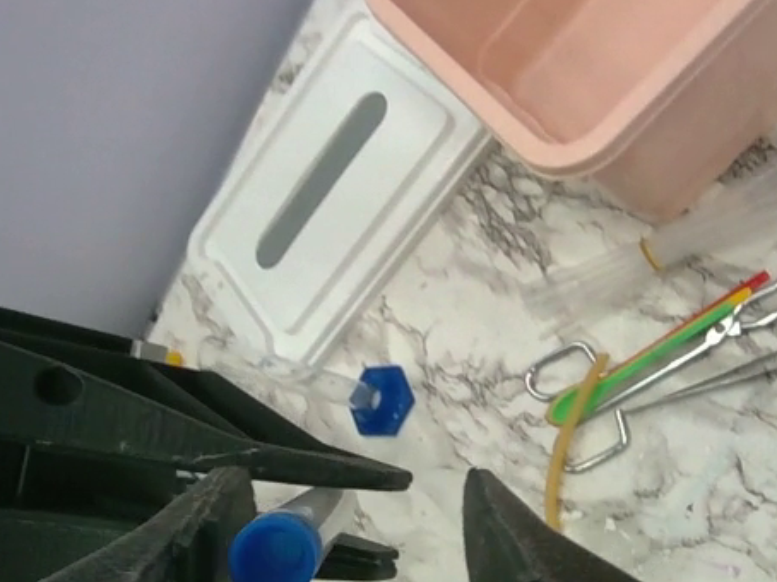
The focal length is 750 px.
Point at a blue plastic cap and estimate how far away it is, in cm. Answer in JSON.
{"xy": [380, 418], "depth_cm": 54.0}
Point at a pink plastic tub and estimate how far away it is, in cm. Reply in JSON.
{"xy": [606, 59], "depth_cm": 48.4}
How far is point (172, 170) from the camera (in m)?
0.72
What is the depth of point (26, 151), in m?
0.63
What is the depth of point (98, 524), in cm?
16.4
